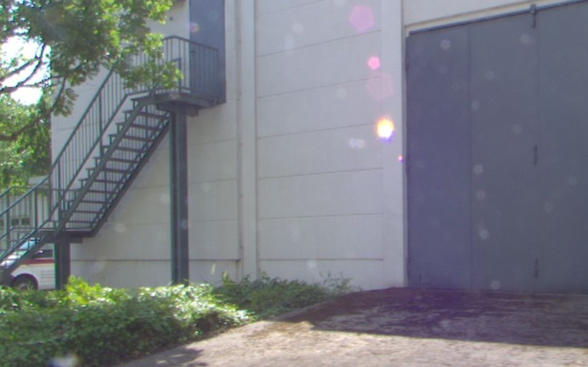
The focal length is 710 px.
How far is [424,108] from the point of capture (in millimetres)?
11728

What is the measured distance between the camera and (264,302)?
36.3 ft

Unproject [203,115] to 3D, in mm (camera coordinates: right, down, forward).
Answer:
(-1741, -1280, 15059)

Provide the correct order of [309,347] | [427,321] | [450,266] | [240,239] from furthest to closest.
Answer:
[240,239] → [450,266] → [427,321] → [309,347]

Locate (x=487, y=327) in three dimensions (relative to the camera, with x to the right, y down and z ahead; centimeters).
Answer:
(219, 157, 778)

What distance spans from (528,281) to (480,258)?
857mm

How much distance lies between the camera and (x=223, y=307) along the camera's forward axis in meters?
9.53

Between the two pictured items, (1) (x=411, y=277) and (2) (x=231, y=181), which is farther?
(2) (x=231, y=181)

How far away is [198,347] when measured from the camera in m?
8.44

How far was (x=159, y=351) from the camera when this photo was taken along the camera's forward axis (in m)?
8.41

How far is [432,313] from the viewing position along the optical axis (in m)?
8.84

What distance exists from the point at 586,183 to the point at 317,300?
428cm

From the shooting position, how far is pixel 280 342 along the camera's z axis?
821cm

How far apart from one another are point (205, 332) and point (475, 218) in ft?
15.0

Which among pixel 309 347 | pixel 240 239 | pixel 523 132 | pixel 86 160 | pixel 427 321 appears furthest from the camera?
pixel 86 160

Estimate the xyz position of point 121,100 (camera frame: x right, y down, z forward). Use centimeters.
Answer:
(-369, -172, 1687)

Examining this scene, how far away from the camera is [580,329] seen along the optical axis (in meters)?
7.22

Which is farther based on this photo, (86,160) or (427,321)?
(86,160)

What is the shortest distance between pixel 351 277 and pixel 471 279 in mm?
2425

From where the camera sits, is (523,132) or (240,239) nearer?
(523,132)

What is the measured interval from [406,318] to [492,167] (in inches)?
127

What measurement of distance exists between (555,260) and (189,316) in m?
5.25

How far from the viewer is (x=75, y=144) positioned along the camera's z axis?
18056 millimetres
